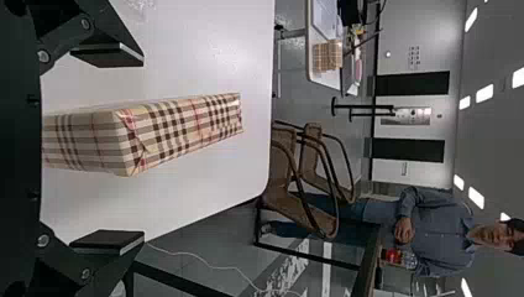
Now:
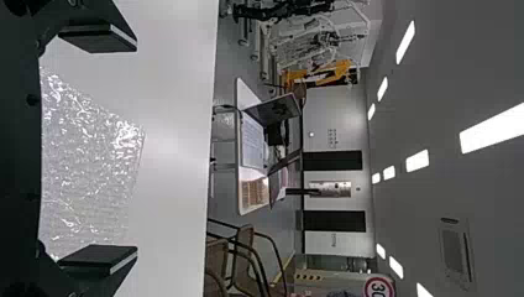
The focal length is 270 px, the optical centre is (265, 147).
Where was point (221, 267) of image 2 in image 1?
[289, 155]
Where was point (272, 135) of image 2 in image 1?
[347, 10]
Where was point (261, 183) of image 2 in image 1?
[334, 44]
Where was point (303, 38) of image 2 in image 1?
out of view
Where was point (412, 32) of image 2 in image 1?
out of view
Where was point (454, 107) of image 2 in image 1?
out of view
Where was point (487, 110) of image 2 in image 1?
out of view
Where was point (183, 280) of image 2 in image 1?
[251, 50]
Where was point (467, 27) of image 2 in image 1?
out of view
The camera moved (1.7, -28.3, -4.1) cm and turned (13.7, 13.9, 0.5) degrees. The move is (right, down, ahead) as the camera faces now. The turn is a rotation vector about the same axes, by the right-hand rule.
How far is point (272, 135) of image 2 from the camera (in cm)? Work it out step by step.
Match in image 1: (347, 10)
Lens distortion: small
Corrected for the turn = (347, 10) rotated by (-13.7, -13.9, -0.5) degrees = (274, 87)
Disparity in y = 87 − 135 = -48 px
Pixels from centre = 87 − 147 = -60 px
Depth = (focal length × move down − pixels from centre × move ahead) ÷ disparity = (270 × (-28.3) − (-60) × (-4.1)) ÷ (-48) = (-7641 − 246) ÷ (-48) = -7887 ÷ (-48) = 164.3 cm
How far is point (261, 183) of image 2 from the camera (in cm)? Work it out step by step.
Match in image 1: (334, 44)
Lens distortion: small
Corrected for the turn = (334, 44) rotated by (-13.7, -13.9, -0.5) degrees = (264, 115)
Disparity in y = 115 − 183 = -68 px
Pixels from centre = 115 − 147 = -32 px
Depth = (focal length × move down − pixels from centre × move ahead) ÷ disparity = (270 × (-28.3) − (-32) × (-4.1)) ÷ (-68) = (-7641 − 131.2) ÷ (-68) = -7772.2 ÷ (-68) = 114.3 cm
